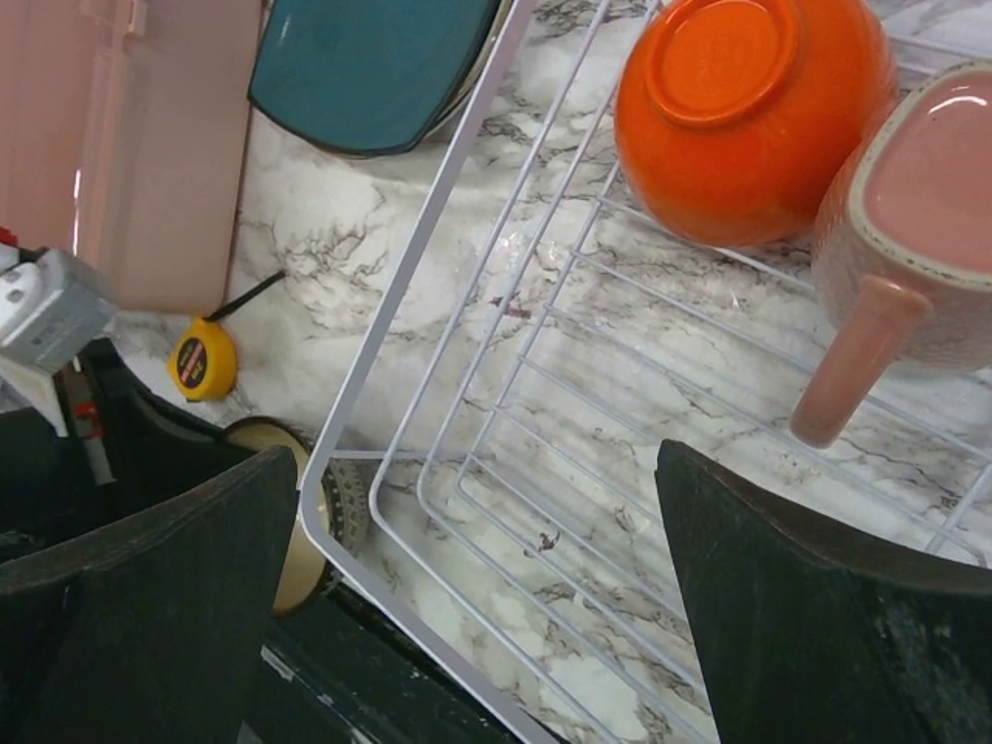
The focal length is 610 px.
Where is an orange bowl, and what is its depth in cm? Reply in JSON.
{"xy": [749, 99], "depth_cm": 20.6}
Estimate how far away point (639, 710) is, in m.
0.301
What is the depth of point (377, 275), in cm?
40.1
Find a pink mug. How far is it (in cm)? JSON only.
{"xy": [904, 223], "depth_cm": 14.2}
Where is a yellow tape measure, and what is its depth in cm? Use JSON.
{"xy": [205, 355], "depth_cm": 46.0}
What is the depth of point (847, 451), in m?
0.260
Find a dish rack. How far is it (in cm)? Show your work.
Pixel: (600, 337)
Edge pixels: (462, 607), (805, 272)
Apparent span = √((805 − 462)² + (607 − 272)²) = 479 px
Real span ≈ 25.3 cm
Distance = focal length × real span / apparent span = 610 × 25.3 / 479 = 32.2 cm
